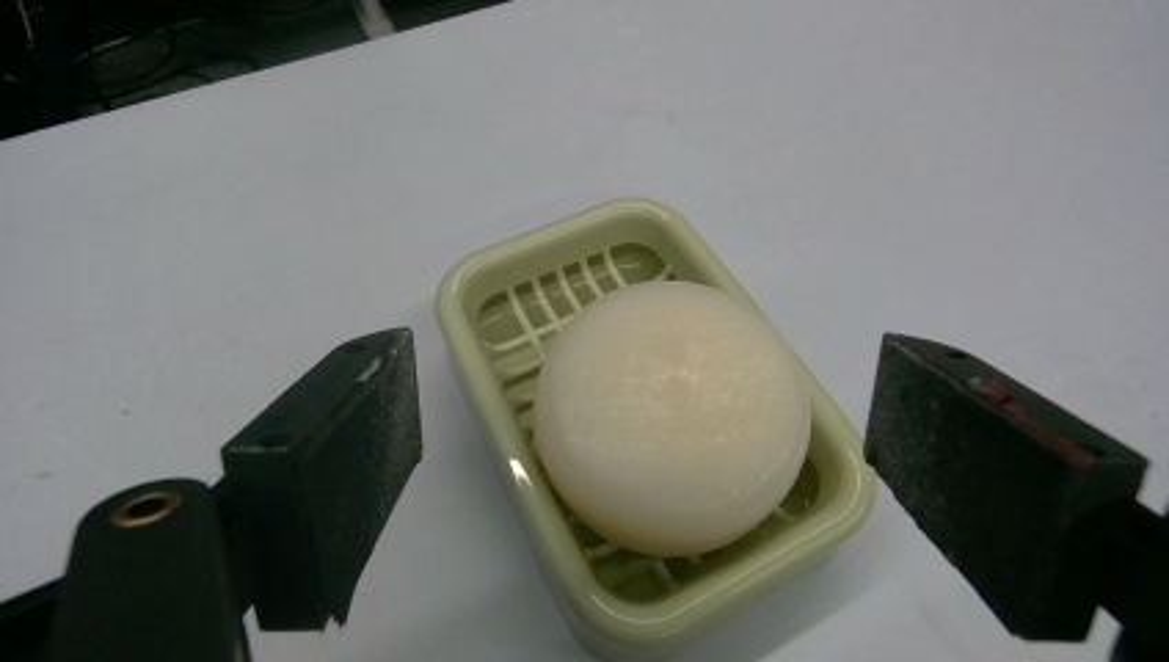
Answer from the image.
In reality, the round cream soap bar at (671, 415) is 6.3 cm wide.
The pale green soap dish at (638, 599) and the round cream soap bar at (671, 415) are 4.8 cm apart.
